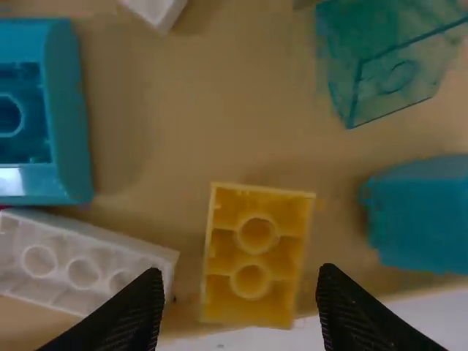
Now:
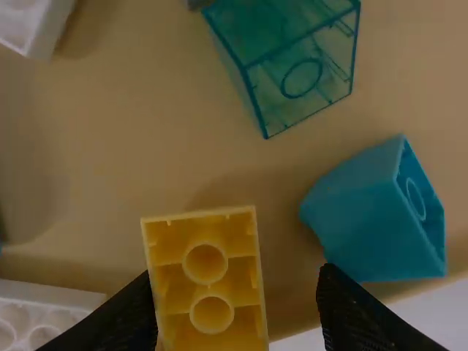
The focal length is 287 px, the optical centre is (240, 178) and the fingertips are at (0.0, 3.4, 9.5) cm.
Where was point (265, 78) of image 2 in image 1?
[371, 72]
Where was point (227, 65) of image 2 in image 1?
[328, 58]
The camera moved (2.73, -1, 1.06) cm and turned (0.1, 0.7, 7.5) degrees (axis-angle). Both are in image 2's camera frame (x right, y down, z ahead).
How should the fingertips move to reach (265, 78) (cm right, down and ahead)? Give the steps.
Same point in image 1: (371, 72)
Lens distortion: small
Without the rotation = (371, 72) rotated by (-0.1, -0.7, -7.5) degrees = (352, 57)
Disparity in x = 352 − 265 = 87 px
Pixels from centre = 352 − 240 = 112 px
Depth = (focal length × move right − pixels from centre × move ahead) / disparity = (287 × 2.73 − 112 × 1.06) / 87 = (783.51 − 118.72) / 87 = 664.79 / 87 = 7.6 cm
Right of the camera = (x − centre x) × depth / focal length = (265 − 240) × 7.6 / 287 = 0.7 cm
Down from the camera = (y − centre y) × depth / focal length = (78 − 178) × 7.6 / 287 = -2.6 cm
From the fingertips = (right, down, depth) − fingertips = (0.7, -2.6, 7.6) − (0.0, 3.4, 9.5) = (0.7, -6.0, -1.9) cm
Between the fingers? no
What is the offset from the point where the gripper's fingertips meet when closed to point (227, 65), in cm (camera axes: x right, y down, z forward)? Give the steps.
Same point in image 1: (328, 58)
Lens distortion: small
Without the rotation = (328, 58) rotated by (-0.1, -0.7, -7.5) degrees = (308, 49)
Disparity in x = 308 − 227 = 81 px
Pixels from centre = 308 − 240 = 68 px
Depth = (focal length × move right − pixels from centre × move ahead) / disparity = (287 × 2.73 − 68 × 1.06) / 81 = (783.51 − 72.08) / 81 = 711.43 / 81 = 8.8 cm
Right of the camera = (x − centre x) × depth / focal length = (227 − 240) × 8.8 / 287 = -0.4 cm
Down from the camera = (y − centre y) × depth / focal length = (65 − 178) × 8.8 / 287 = -3.5 cm
From the fingertips = (right, down, depth) − fingertips = (-0.4, -3.5, 8.8) − (0.0, 3.4, 9.5) = (-0.4, -6.9, -0.7) cm
Between the fingers? no
